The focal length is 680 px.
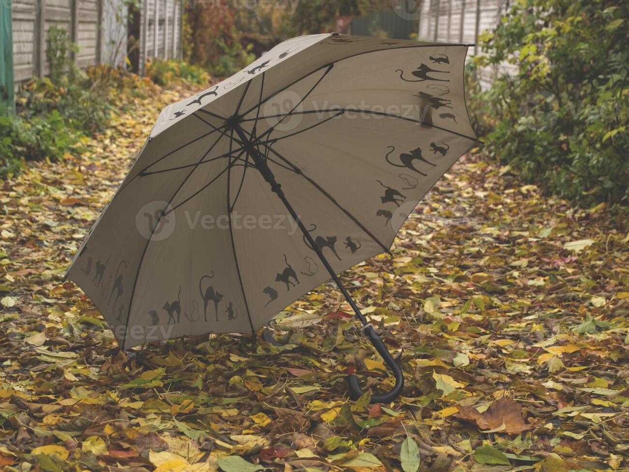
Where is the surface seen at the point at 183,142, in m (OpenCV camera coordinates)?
(-0.48, -0.34, 2.46)

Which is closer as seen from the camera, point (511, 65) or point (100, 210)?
point (100, 210)

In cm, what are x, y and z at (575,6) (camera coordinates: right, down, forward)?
(221, -194, 571)

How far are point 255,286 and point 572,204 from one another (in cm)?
372

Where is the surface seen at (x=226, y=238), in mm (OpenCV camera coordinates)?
(-362, 9, 2792)

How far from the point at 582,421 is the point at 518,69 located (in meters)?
6.27

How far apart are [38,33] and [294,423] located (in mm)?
7777

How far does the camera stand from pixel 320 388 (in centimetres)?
267

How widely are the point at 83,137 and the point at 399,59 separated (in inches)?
237

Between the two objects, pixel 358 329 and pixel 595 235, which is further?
pixel 595 235

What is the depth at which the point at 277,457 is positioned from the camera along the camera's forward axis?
7.08ft

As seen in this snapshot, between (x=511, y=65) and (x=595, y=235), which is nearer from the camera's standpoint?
(x=595, y=235)

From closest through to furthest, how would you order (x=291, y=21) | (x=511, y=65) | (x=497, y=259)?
(x=497, y=259), (x=511, y=65), (x=291, y=21)

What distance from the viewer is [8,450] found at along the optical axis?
2163 millimetres

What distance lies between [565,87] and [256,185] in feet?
14.5

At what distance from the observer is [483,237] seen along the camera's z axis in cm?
505

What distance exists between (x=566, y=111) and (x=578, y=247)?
194 cm

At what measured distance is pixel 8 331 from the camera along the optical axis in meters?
3.18

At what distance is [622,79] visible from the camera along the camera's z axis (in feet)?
16.4

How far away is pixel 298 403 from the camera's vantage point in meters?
2.53

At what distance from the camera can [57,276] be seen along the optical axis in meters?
4.00

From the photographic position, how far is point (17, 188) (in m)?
5.69

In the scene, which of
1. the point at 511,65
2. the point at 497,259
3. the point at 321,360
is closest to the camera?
the point at 321,360
